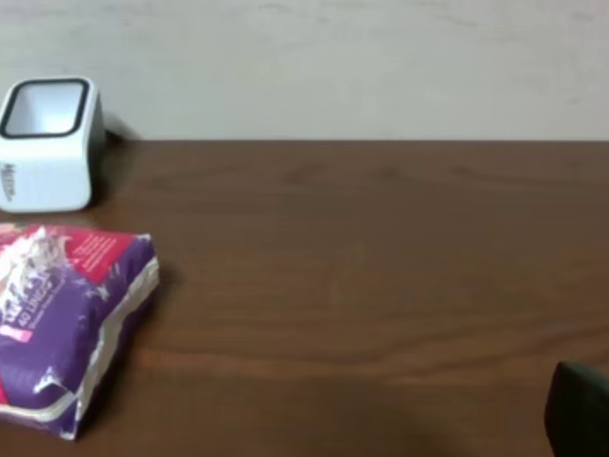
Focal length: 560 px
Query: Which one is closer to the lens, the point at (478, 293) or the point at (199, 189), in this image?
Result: point at (478, 293)
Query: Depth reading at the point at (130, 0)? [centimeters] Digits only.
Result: 52.0
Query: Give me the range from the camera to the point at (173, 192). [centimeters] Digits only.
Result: 50.3
